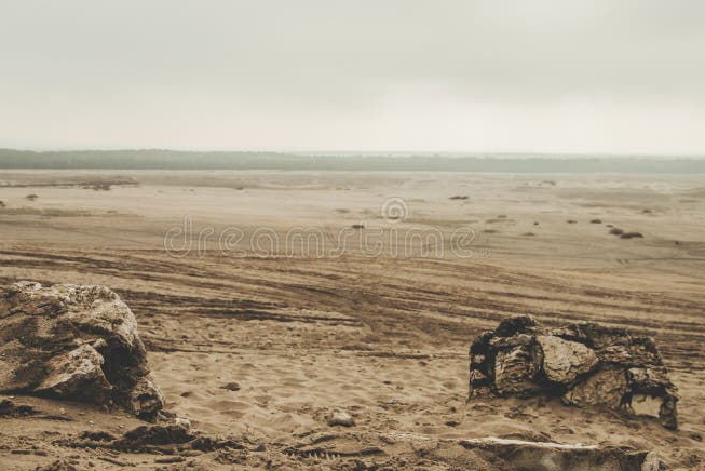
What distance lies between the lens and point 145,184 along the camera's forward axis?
44589mm

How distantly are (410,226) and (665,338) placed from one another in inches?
544

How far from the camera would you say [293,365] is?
706cm

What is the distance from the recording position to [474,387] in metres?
6.09

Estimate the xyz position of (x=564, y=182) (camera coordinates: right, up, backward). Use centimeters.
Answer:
(2454, 624, -6387)

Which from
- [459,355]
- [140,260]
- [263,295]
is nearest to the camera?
[459,355]

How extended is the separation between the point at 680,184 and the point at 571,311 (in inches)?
2397

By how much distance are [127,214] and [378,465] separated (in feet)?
69.8

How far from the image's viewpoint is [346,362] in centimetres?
739

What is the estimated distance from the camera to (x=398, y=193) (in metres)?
42.2

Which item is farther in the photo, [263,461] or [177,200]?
[177,200]

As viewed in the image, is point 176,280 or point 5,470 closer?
point 5,470

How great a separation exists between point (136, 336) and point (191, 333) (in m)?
3.32

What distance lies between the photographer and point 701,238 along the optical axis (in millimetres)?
20790

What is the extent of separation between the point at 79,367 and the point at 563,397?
475 centimetres

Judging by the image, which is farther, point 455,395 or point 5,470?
point 455,395

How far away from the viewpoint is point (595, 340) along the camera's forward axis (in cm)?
614

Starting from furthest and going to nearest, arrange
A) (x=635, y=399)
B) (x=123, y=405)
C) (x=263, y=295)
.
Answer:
(x=263, y=295) > (x=635, y=399) > (x=123, y=405)

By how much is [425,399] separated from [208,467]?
334cm

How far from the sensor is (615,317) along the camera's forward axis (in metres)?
10.4

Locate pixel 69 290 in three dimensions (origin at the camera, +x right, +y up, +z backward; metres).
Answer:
(-2.77, -0.53, -5.16)

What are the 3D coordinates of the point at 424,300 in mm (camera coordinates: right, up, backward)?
(1463, -1328, -11090)

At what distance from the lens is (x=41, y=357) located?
421 cm
